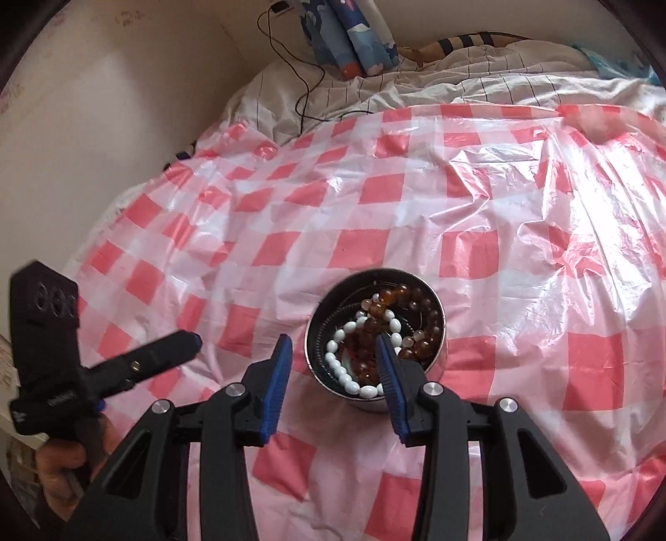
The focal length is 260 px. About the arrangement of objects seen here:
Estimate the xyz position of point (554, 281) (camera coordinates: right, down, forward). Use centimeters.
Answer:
(17.6, 0.1, 14.8)

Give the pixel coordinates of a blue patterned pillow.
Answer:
(354, 33)

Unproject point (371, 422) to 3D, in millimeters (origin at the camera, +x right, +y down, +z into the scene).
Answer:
(27, 102, 162)

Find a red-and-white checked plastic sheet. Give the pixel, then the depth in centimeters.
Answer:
(374, 187), 32.3 centimeters

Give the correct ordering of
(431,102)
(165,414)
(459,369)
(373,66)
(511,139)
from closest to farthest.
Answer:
(165,414) < (459,369) < (511,139) < (431,102) < (373,66)

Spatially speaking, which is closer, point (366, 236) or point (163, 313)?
point (366, 236)

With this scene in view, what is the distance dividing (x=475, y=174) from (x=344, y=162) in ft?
0.70

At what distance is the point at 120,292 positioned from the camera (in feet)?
0.94

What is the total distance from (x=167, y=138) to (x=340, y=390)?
2.849ft

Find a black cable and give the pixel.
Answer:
[291, 54]

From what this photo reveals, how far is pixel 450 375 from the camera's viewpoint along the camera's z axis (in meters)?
0.16

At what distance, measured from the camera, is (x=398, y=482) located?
0.399ft

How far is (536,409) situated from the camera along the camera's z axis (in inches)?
4.19

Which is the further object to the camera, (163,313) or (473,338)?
(163,313)

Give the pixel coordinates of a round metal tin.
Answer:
(366, 406)

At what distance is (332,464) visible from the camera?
151 millimetres

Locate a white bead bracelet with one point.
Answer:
[337,366]

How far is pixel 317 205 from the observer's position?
34.3 centimetres

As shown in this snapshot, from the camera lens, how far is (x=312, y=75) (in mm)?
578

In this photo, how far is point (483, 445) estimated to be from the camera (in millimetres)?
61

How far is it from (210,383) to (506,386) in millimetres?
290

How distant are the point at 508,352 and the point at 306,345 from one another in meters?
0.14
